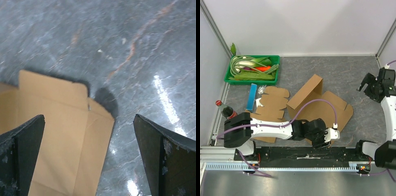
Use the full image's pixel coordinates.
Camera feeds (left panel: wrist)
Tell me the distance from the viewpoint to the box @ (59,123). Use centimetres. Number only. 36.7
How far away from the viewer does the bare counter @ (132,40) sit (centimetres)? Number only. 28.7
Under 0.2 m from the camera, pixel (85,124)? No.
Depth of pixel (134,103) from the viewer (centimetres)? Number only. 31.3
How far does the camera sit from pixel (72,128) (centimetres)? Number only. 36.2
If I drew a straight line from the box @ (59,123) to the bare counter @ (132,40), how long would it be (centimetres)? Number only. 23.4
